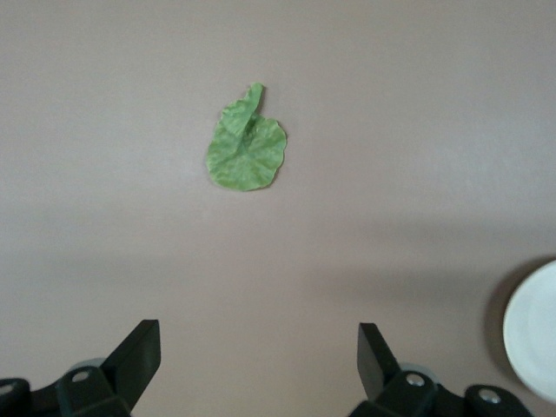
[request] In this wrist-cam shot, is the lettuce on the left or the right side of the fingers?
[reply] left
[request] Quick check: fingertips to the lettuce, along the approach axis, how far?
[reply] 0.311 m
